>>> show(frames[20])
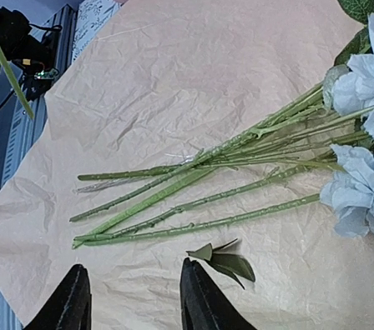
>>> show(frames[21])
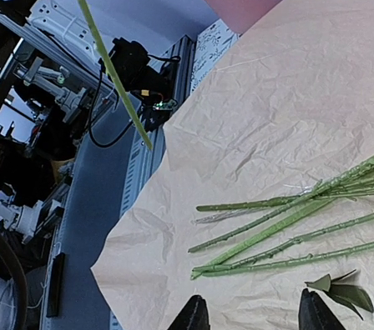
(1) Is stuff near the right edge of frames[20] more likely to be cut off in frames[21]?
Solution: yes
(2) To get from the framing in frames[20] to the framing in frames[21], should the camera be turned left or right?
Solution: left
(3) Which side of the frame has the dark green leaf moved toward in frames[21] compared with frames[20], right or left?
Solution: right
